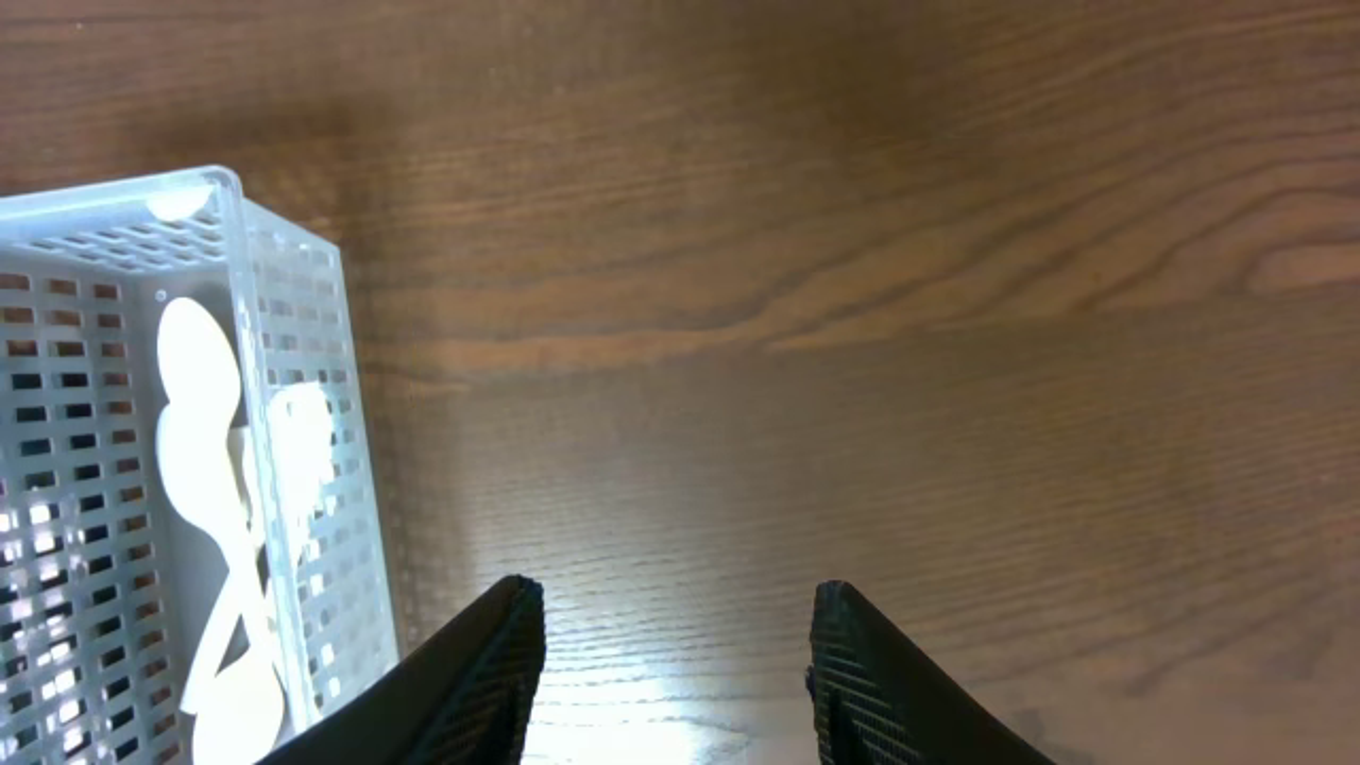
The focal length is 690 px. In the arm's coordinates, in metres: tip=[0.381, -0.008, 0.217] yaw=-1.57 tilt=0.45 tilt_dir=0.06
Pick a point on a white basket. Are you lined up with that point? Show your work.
White basket: pixel (115, 245)
Where the gripper would land: (689, 465)
Gap right in the image ≈ -0.236 m
Gap up in the image ≈ 0.093 m
Image right, in the arm's axes = (cos(yaw), sin(yaw)) = (cos(-1.57), sin(-1.57)) = (0.001, -1.000)
Image up, in the arm's axes = (-sin(yaw), cos(yaw)) = (1.000, 0.001)
Move = gap right × image right + gap up × image up = -0.236 × (0.001, -1.000) + 0.093 × (1.000, 0.001) = (0.093, 0.236) m
Target = tip + move = (0.381, -0.008) + (0.093, 0.236) = (0.474, 0.228) m
Length of the move = √(0.093² + 0.236²) = 0.254 m
Lined up (within 0.02 m)? 0.254 ≥ 0.02, so no
